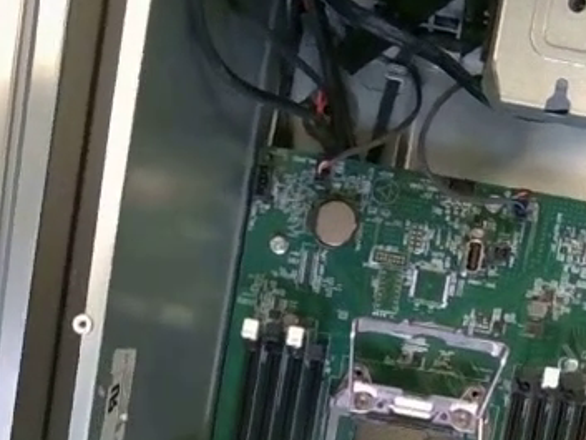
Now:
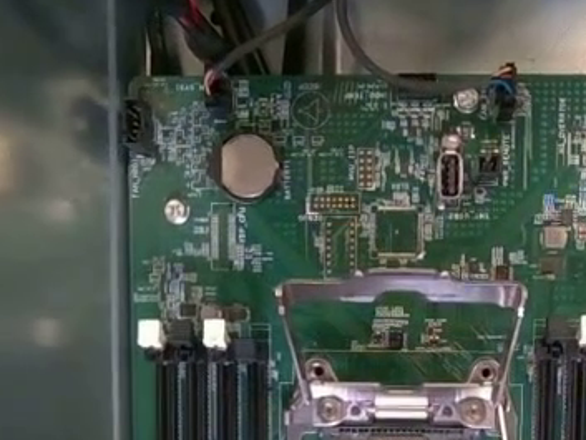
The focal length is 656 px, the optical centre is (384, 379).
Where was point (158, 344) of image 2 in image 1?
[254, 337]
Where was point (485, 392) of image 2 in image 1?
[472, 407]
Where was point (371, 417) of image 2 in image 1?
[389, 411]
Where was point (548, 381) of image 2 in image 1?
[517, 408]
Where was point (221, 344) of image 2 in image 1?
[298, 344]
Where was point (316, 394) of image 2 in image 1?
[356, 389]
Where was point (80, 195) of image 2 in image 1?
[222, 229]
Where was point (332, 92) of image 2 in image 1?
[402, 181]
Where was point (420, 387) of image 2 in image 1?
[428, 397]
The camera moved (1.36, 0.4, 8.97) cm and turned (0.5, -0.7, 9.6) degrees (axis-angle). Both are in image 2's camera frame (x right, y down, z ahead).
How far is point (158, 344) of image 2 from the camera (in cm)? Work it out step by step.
Match in image 1: (254, 337)
Lens distortion: small
With the camera's turn undone = (254, 337) rotated by (-0.5, 0.7, -9.6) degrees = (258, 364)
Shift in x = 258 - 158 = 100 px
Pixels from centre = 258 - 384 = -126 px
Depth = (focal length * move right - pixels from centre * move ahead) / shift = (656 * 1.36 - (-126) * 8.97) / 100 = (892.16 - (-1130.22)) / 100 = 2022.38 / 100 = 20.2 cm
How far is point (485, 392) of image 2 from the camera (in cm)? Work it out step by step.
Match in image 1: (472, 407)
Lens distortion: small
With the camera's turn undone = (472, 407) rotated by (-0.5, 0.7, -9.6) degrees = (484, 397)
Shift in y = 397 - 392 = 5 px, too small to triangulate
Estimated depth ≈ 21.0 cm
